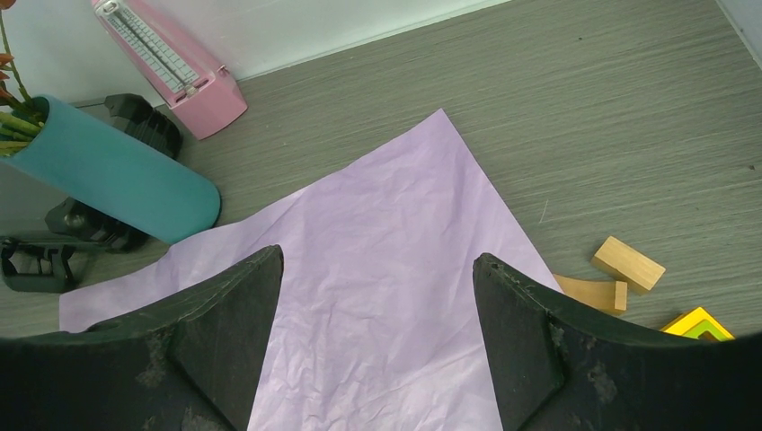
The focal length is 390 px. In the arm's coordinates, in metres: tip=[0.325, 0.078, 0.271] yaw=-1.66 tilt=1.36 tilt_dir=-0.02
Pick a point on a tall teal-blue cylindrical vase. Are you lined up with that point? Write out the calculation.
Tall teal-blue cylindrical vase: at (83, 157)
Where the gripper would land, going straight down: (462, 349)
Gap right in the picture: about -0.320 m
Gap up in the picture: about 0.165 m
Picture right, in the arm's axes = (cos(yaw), sin(yaw)) = (cos(-1.66), sin(-1.66)) = (-0.089, -0.996)
Picture up, in the arm's axes = (-sin(yaw), cos(yaw)) = (0.996, -0.089)
Move = gap right * picture right + gap up * picture up = -0.320 * (-0.089, -0.996) + 0.165 * (0.996, -0.089) = (0.193, 0.304) m
Goal = tip + move = (0.325, 0.078) + (0.193, 0.304) = (0.518, 0.382) m
Length of the move = sqrt(0.193^2 + 0.304^2) = 0.360 m
Lined up (within 0.02 m)? 0.360 >= 0.02, so no
